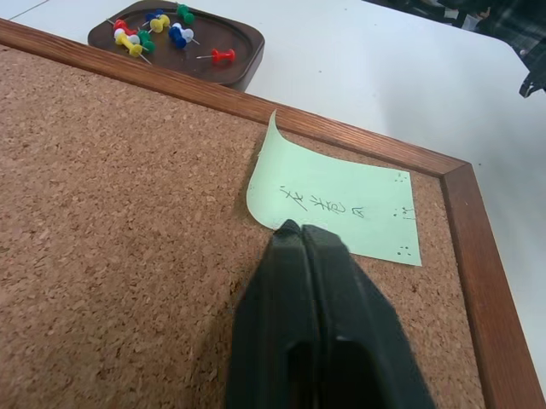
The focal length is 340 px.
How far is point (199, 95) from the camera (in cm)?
15.9
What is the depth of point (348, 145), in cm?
15.9
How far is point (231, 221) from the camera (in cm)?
11.6
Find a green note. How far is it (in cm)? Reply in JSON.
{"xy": [341, 203], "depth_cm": 13.4}
